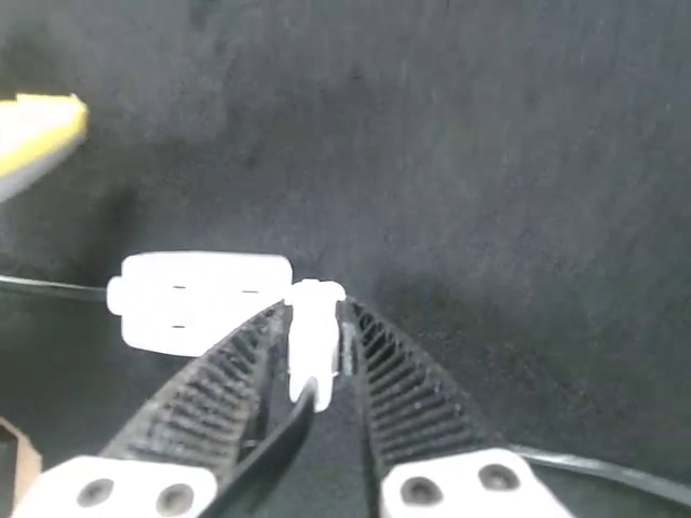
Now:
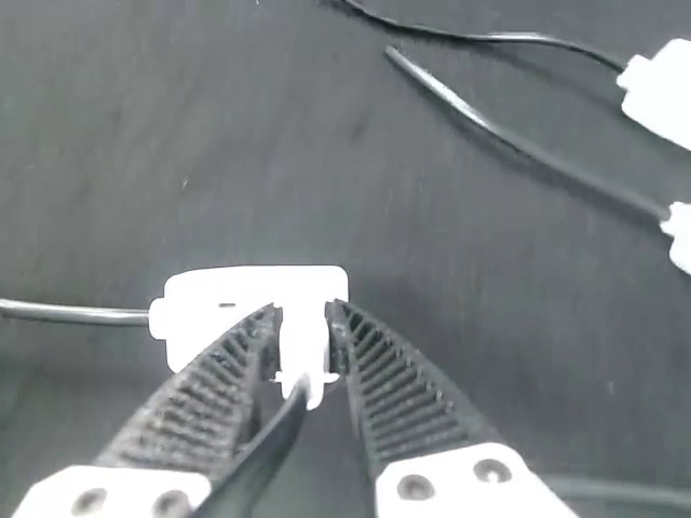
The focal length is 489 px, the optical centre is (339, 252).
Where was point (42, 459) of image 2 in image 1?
[263, 210]
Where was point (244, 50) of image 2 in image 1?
out of view
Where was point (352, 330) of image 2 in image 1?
moved
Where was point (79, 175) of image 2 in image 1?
out of view
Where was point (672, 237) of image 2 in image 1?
out of view
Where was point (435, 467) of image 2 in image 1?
on the gripper
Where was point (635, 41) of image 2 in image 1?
out of view
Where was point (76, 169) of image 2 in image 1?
out of view
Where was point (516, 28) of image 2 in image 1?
out of view
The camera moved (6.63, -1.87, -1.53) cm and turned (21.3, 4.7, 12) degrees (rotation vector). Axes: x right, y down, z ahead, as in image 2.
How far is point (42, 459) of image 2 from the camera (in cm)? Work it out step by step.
In image 1: (263, 210)
Lens distortion: small
With the camera's turn undone = (263, 210) rotated by (-21.3, -4.7, -12) degrees = (229, 418)
Shift in x = 229 − 42 = 187 px
Pixels from centre = 229 − 339 = -110 px
Depth = (focal length × move right − pixels from centre × move ahead) / shift = (489 × 6.63 − (-110) × (-1.53)) / 187 = (3242.07 − 168.3) / 187 = 3073.77 / 187 = 16.4 cm
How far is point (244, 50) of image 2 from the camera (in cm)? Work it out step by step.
In image 1: out of view, so can't triangulate
Estimated depth ≈ 21.2 cm
